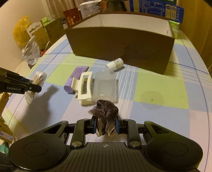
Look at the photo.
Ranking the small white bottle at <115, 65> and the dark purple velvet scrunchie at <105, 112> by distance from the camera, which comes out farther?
The small white bottle.
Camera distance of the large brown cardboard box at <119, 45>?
24.1cm.
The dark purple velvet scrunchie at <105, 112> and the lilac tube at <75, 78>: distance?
14.2cm.
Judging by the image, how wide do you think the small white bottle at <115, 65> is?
2.8cm.
